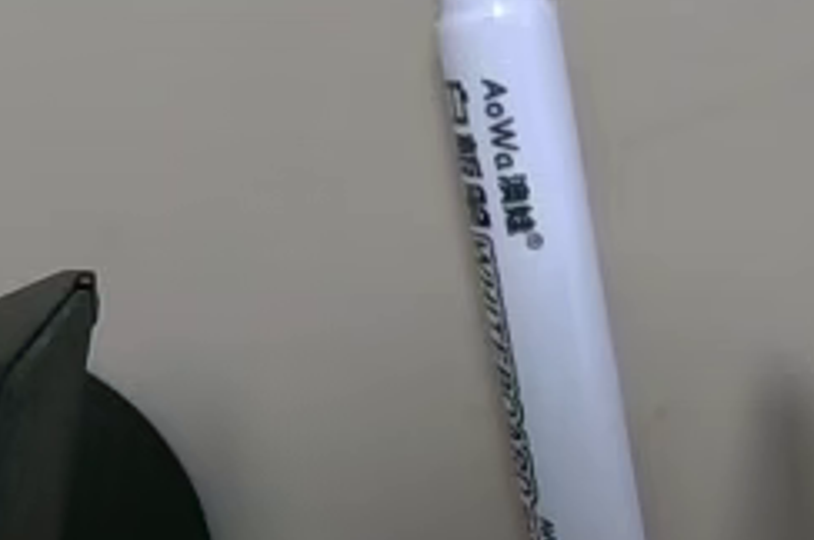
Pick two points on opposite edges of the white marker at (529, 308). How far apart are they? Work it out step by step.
Physical size ≈ 1.4 cm
Endpoints: (484, 316), (602, 296)
Apparent size = √((602 − 484)² + (316 − 296)²) = 120 px
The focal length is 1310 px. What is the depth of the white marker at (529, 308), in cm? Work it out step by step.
Distance from the camera = focal length × physical size ÷ apparent size = 1310 × 1.4 ÷ 120 = 15.3 cm
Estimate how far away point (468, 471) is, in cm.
17.5
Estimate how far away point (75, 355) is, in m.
0.120
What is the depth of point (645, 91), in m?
0.152
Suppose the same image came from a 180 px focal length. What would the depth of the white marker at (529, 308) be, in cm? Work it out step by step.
Distance from the camera = focal length × physical size ÷ apparent size = 180 × 1.4 ÷ 120 = 2.1 cm
